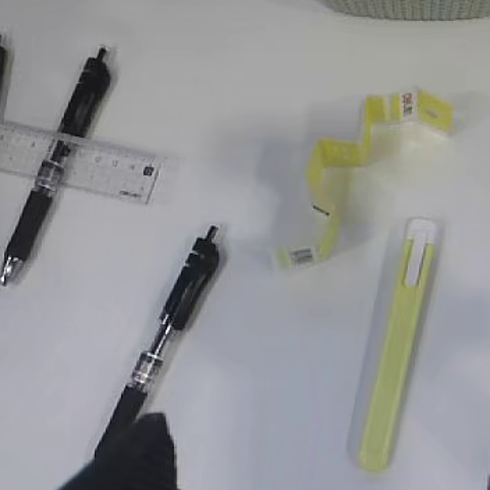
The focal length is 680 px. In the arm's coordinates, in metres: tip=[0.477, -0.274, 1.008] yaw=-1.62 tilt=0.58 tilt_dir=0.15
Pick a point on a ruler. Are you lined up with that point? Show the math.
Ruler: at (120, 173)
Going straight down, the gripper lands at: (377, 398)
Error right in the picture: about -0.138 m
Error up in the picture: about 0.121 m
Picture right, in the arm's axes = (cos(yaw), sin(yaw)) = (cos(-1.62), sin(-1.62)) = (-0.049, -0.999)
Picture up, in the arm's axes = (-sin(yaw), cos(yaw)) = (0.999, -0.049)
Move = error right * picture right + error up * picture up = -0.138 * (-0.049, -0.999) + 0.121 * (0.999, -0.049) = (0.128, 0.132) m
New position = tip + move = (0.477, -0.274) + (0.128, 0.132) = (0.605, -0.142) m
Distance to move = sqrt(0.128^2 + 0.132^2) = 0.184 m
Lined up (within 0.02 m)? 0.184 >= 0.02, so no
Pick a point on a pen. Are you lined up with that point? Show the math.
Pen: at (92, 84)
Going straight down, the gripper lands at: (377, 398)
Error right in the picture: about -0.160 m
Error up in the picture: about 0.176 m
Picture right, in the arm's axes = (cos(yaw), sin(yaw)) = (cos(-1.62), sin(-1.62)) = (-0.049, -0.999)
Picture up, in the arm's axes = (-sin(yaw), cos(yaw)) = (0.999, -0.049)
Move = error right * picture right + error up * picture up = -0.160 * (-0.049, -0.999) + 0.176 * (0.999, -0.049) = (0.184, 0.151) m
New position = tip + move = (0.477, -0.274) + (0.184, 0.151) = (0.661, -0.123) m
Distance to move = sqrt(0.184^2 + 0.151^2) = 0.238 m
Lined up (within 0.02 m)? 0.238 >= 0.02, so no
